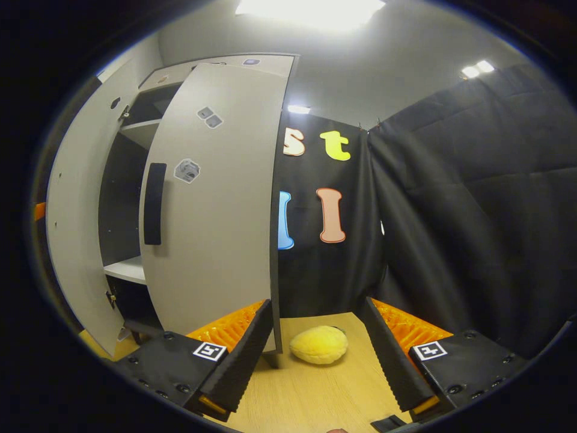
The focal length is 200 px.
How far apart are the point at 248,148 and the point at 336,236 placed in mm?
750

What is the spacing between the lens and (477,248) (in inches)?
17.72

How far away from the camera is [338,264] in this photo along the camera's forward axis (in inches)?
37.36

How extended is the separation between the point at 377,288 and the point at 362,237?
0.364m

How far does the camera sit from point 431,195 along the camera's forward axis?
27.62 inches

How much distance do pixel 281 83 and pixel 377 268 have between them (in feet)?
3.468

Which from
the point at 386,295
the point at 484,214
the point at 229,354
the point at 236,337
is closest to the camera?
the point at 229,354

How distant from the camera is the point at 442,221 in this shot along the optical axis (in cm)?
63.7

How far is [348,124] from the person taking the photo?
118.2 centimetres

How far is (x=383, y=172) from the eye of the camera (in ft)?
3.347

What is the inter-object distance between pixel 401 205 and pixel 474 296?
63.9 cm

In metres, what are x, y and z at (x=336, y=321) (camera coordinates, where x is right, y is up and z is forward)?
(0.220, -0.601, 0.817)

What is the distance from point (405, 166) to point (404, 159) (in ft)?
0.164

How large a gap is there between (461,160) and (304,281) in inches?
39.07

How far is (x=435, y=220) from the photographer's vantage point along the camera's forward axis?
67.2 cm

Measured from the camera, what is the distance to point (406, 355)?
5.7cm

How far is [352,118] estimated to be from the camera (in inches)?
46.78

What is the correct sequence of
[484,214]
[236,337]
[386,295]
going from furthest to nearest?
[386,295] > [484,214] > [236,337]

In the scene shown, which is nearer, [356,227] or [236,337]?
[236,337]

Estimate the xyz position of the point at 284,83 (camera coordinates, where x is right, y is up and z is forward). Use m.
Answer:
(-0.026, 0.359, 0.360)

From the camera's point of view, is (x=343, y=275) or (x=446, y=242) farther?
(x=343, y=275)

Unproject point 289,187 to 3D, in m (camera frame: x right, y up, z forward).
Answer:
(0.002, 0.162, 0.941)
